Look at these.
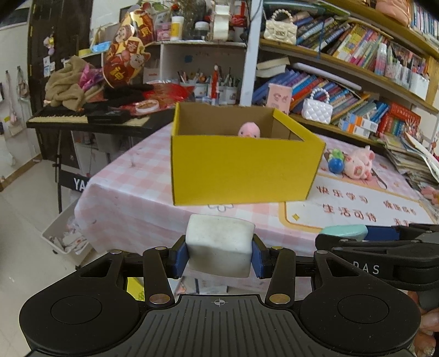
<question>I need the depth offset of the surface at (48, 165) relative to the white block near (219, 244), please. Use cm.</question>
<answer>The difference in camera distance, the surface at (48, 165) minus the white block near (219, 244), is 150.2 centimeters.</answer>
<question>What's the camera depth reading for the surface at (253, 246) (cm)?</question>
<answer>The surface at (253, 246) has a depth from the camera of 12.7 centimeters.</answer>
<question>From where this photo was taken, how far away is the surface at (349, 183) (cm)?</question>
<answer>The estimated depth of the surface at (349, 183) from the camera is 44.1 centimeters.</answer>
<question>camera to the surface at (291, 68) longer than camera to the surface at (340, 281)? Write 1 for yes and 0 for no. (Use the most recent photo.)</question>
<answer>1</answer>
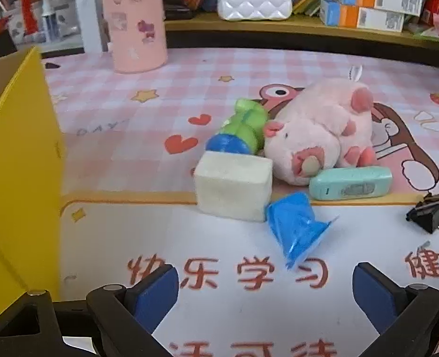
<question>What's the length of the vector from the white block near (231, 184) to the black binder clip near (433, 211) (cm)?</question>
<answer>distance from the white block near (231, 184) to the black binder clip near (433, 211) is roughly 15.9 centimeters</answer>
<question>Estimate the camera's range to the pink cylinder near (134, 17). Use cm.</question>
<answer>The camera's distance to the pink cylinder near (134, 17) comes out to 44.2 centimeters.</answer>
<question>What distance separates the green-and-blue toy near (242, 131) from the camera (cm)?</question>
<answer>Seen from the camera, the green-and-blue toy near (242, 131) lies at a depth of 28.3 centimeters.</answer>
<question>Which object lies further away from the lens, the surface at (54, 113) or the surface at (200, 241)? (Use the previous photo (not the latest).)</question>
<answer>Of the surface at (54, 113) and the surface at (200, 241), the one sitting further away is the surface at (54, 113).</answer>
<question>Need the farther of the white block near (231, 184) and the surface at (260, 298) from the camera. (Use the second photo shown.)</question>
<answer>Given the white block near (231, 184) and the surface at (260, 298), the farther one from the lens is the white block near (231, 184).</answer>
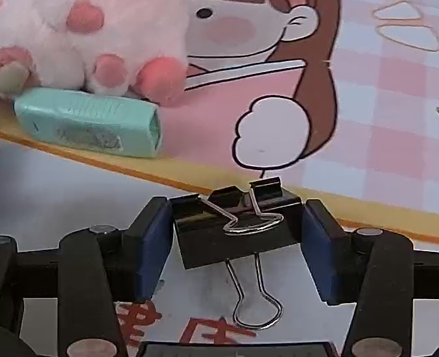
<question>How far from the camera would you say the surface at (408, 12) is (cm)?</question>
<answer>The surface at (408, 12) has a depth from the camera of 27.4 centimeters.</answer>
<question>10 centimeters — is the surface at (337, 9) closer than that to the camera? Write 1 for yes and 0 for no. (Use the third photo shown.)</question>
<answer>0</answer>
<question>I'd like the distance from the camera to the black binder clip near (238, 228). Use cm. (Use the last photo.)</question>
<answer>The photo places the black binder clip near (238, 228) at a depth of 13.9 centimeters.</answer>
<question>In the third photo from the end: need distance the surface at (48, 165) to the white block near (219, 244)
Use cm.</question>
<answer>Measured point to point, the surface at (48, 165) and the white block near (219, 244) are 242.2 centimeters apart.</answer>
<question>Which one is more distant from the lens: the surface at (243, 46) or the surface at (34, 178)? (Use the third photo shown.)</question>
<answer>Given the surface at (243, 46) and the surface at (34, 178), the farther one from the lens is the surface at (243, 46).</answer>
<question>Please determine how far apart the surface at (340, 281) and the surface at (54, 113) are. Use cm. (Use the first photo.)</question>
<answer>A string stretched from the surface at (340, 281) to the surface at (54, 113) would measure 117.3 centimeters.</answer>
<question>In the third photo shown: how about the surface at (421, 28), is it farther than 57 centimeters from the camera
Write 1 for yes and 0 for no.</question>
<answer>0</answer>
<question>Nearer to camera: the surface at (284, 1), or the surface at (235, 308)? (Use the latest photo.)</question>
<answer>In the depth comparison of the surface at (284, 1) and the surface at (235, 308), the closer one is the surface at (235, 308).</answer>
